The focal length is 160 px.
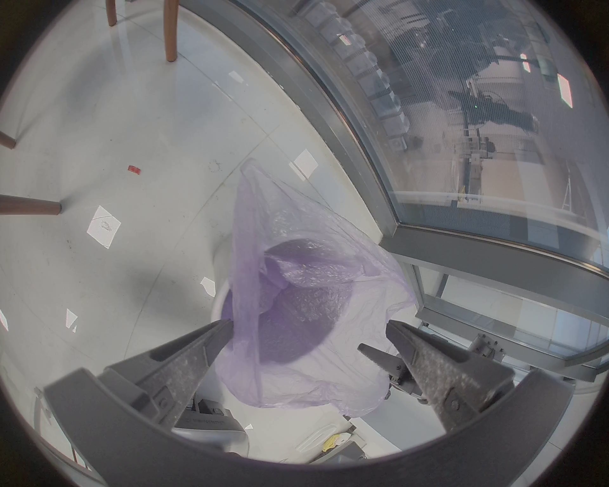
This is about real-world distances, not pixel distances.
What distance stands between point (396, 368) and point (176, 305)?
1.475 feet

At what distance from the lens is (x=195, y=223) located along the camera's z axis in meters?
0.320

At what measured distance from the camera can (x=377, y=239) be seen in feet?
2.454

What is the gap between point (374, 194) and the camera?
0.586 meters

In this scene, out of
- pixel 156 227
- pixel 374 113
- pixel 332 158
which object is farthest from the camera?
pixel 332 158

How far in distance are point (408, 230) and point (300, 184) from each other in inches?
21.15

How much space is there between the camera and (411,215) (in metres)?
0.633

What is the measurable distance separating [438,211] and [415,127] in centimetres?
33.8

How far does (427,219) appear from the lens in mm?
585

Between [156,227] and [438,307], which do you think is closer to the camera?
[156,227]

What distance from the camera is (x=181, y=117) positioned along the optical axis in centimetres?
23.8

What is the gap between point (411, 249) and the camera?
2.020ft

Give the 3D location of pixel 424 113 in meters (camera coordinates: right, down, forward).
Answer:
(0.301, -0.326, 0.286)

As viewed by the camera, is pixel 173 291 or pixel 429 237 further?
pixel 429 237

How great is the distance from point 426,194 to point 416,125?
0.851ft

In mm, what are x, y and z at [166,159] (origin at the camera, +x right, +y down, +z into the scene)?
(-281, -171, 249)

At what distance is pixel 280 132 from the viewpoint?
1.256 ft

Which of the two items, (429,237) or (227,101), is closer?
(227,101)

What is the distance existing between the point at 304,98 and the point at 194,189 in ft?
1.190

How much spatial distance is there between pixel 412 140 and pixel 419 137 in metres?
0.024

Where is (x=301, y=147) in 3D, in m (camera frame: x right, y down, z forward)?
(-0.007, -0.276, 0.433)

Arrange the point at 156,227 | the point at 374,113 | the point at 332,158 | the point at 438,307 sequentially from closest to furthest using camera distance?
the point at 156,227 → the point at 374,113 → the point at 332,158 → the point at 438,307

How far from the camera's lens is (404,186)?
535 mm
